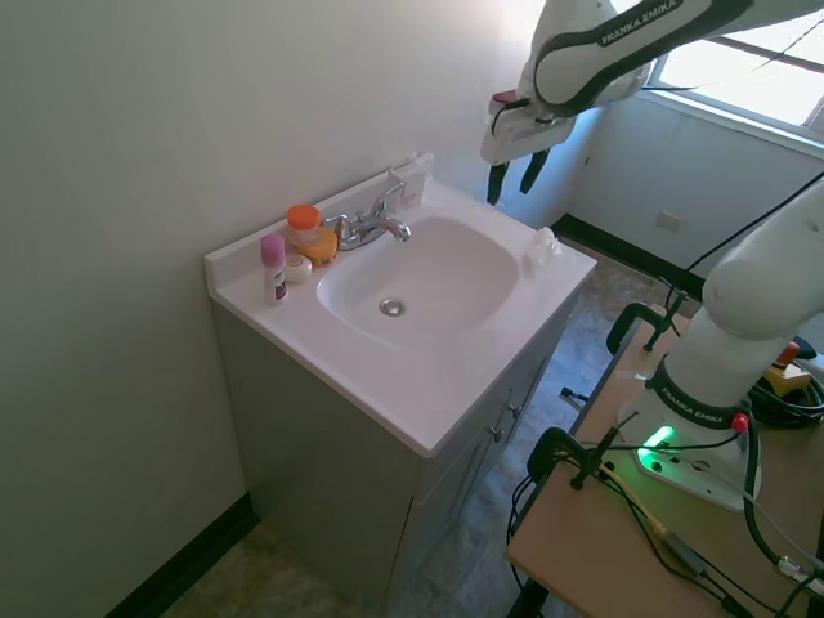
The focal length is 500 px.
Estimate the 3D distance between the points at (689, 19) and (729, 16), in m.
0.04
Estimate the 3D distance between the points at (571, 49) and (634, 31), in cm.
7.4
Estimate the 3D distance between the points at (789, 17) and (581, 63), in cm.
20.7
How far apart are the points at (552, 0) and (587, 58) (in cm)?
15.0
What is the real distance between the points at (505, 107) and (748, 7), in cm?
32.0
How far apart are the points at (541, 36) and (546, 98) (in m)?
0.13
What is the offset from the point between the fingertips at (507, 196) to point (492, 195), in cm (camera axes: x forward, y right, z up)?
-4.1, -3.5, -0.7
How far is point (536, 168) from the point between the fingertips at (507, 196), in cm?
7.0
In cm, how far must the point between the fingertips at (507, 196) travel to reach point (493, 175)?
8.1
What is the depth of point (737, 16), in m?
0.52
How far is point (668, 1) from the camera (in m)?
0.54
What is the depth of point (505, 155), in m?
0.81
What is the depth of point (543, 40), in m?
0.72
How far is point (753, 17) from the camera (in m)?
0.52
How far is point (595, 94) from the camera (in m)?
0.62
